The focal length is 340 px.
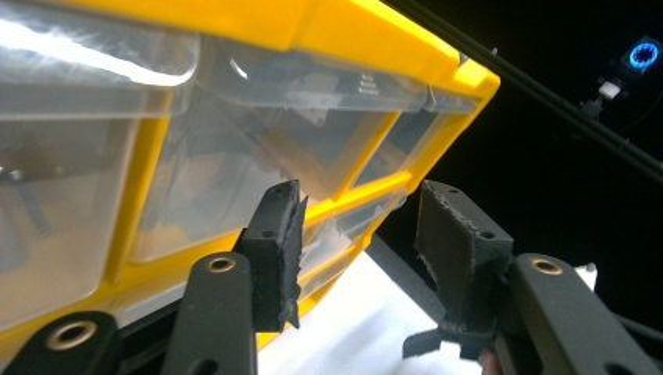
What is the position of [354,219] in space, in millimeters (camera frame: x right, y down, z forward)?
(16, 22, 238)

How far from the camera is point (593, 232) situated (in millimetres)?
1053

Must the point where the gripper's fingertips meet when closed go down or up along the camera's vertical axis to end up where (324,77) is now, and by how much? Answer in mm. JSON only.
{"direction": "up", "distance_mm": 38}

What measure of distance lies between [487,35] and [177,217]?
3.929 feet

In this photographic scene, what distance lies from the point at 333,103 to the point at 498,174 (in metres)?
1.19

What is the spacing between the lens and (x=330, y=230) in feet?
0.73

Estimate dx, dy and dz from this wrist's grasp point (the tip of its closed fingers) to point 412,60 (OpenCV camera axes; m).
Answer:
(0.020, -0.055, 0.012)

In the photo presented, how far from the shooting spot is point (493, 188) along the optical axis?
1170 millimetres

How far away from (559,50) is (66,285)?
121.0 cm

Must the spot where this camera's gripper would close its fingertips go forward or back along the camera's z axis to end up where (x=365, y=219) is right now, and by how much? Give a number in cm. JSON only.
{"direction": "forward", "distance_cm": 14.3}

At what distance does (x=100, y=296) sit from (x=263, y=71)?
74 millimetres

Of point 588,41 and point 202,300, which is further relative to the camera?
point 588,41

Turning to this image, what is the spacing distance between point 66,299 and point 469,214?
0.314ft

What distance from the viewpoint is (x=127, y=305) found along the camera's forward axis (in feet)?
0.32

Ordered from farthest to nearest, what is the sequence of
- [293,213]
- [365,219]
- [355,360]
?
[355,360], [365,219], [293,213]

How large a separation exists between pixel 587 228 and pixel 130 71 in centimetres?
131.6

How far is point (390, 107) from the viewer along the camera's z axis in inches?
5.25

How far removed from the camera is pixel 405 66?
4.97 inches

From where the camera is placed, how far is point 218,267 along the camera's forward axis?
0.220 feet

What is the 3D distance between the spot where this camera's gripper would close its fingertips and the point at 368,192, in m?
0.12

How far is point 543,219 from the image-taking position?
1.12 meters

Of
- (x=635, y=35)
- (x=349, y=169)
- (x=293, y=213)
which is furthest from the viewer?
(x=635, y=35)

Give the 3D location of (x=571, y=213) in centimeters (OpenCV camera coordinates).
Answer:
(76.0, 8.0, 106.8)

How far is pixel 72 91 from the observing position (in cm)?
4.6

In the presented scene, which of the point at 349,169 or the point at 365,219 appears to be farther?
the point at 365,219

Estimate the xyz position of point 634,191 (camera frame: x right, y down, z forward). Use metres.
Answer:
(0.861, 0.010, 0.959)

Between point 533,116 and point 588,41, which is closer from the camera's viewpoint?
point 588,41
